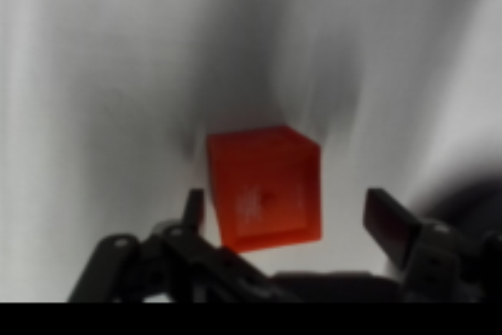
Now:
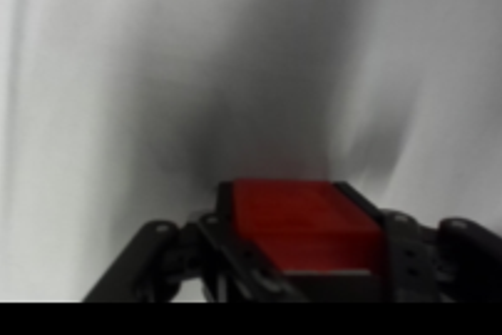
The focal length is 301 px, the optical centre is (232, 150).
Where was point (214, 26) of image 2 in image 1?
[205, 11]
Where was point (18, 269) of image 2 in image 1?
[51, 239]
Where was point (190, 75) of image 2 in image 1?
[188, 54]
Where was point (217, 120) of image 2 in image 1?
[214, 90]
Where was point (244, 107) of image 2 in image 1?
[235, 77]
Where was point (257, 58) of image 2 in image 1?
[242, 35]
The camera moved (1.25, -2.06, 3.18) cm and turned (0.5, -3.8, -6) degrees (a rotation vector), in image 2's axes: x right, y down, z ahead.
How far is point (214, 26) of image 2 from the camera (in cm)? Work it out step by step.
In image 1: (205, 11)
Lens distortion: small
With the camera's turn undone = (205, 11) rotated by (-0.5, 3.8, 6) degrees = (239, 13)
Parallax in x = 239 - 214 = 25 px
Pixels from centre = 239 - 232 = 7 px
Depth = (focal length * move right - pixels from centre * move ahead) / parallax = (301 * 1.25 - 7 * 3.18) / 25 = (376.25 - 22.26) / 25 = 353.99 / 25 = 14.2 cm
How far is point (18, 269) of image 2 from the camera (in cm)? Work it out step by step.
In image 1: (51, 239)
Lens distortion: small
With the camera's turn undone = (51, 239) rotated by (-0.5, 3.8, 6) degrees = (69, 221)
Parallax in x = 69 - 18 = 51 px
Pixels from centre = 69 - 232 = -163 px
Depth = (focal length * move right - pixels from centre * move ahead) / parallax = (301 * 1.25 - (-163) * 3.18) / 51 = (376.25 - (-518.34)) / 51 = 894.59 / 51 = 17.5 cm
